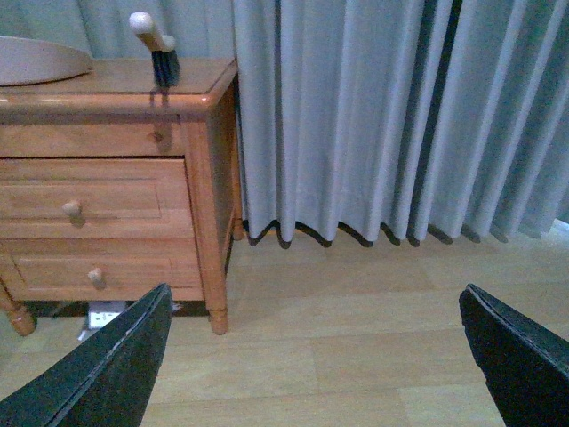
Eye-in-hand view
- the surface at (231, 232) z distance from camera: 92.2 centimetres.
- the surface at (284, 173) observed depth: 89.3 centimetres.
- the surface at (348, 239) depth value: 112.3 centimetres.
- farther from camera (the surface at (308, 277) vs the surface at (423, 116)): The surface at (308, 277).
